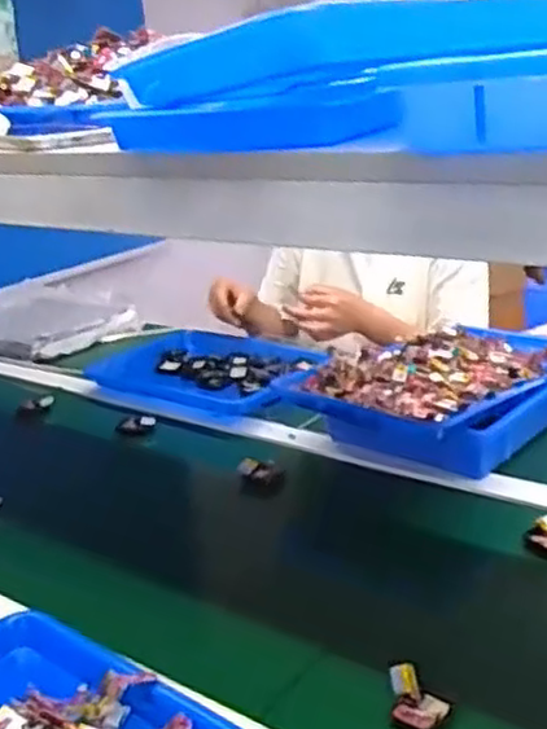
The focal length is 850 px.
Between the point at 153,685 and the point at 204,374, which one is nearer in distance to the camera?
the point at 153,685

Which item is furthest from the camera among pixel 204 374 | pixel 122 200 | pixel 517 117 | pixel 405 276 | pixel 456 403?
pixel 405 276

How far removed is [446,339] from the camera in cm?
103.1

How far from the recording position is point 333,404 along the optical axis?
953 mm

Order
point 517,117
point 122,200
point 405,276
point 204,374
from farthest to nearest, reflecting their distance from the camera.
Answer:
1. point 405,276
2. point 204,374
3. point 122,200
4. point 517,117

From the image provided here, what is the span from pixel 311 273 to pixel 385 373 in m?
0.498

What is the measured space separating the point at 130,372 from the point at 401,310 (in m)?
0.443

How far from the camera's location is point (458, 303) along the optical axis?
135.3cm

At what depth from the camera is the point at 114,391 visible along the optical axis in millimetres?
1247

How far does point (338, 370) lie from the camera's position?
1.013 m

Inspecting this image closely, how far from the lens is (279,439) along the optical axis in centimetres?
106.1

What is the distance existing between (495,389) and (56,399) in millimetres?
630

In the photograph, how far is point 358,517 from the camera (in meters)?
1.171

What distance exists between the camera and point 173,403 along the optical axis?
119.3cm

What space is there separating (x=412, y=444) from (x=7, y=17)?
714 mm

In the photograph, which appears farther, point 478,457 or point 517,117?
point 478,457

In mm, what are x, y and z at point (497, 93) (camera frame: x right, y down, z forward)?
(100, -121, 368)

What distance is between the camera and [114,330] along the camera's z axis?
1514mm

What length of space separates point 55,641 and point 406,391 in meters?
0.428

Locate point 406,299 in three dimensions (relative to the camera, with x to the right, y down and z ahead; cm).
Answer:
(21.6, -10.7, 137.3)

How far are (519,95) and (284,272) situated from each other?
3.851ft

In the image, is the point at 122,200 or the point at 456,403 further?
the point at 456,403

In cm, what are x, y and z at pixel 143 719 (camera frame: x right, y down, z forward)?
(-9.5, 25.9, 65.7)
